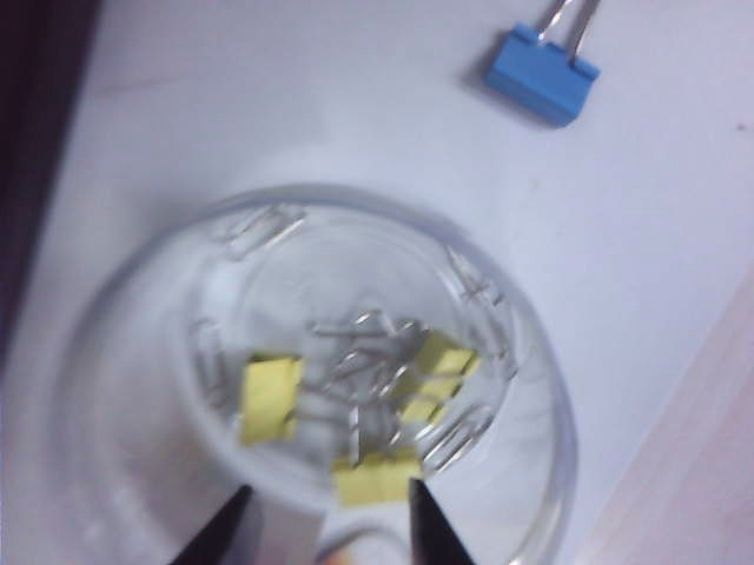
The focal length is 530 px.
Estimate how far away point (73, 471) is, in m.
0.170
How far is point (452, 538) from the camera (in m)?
0.079
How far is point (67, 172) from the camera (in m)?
0.151
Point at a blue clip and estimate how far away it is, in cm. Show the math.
Location: (535, 73)
Edge pixels: (500, 51), (584, 101)
Span in the image = sqrt((584 - 500)**2 + (101 - 51)**2) = 98 px
Physical span ~ 2.4 cm
Depth = focal length * physical span / span in the image = 530 * 2.4 / 98 = 13.0 cm
